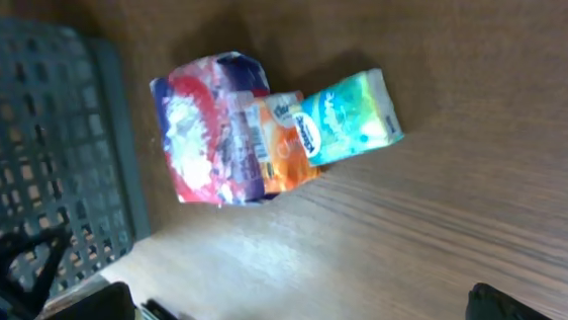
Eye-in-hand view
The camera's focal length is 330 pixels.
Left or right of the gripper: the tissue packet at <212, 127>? For the tissue packet at <212, 127>, it's left.
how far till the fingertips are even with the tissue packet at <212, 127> I'd say 20.7 centimetres.
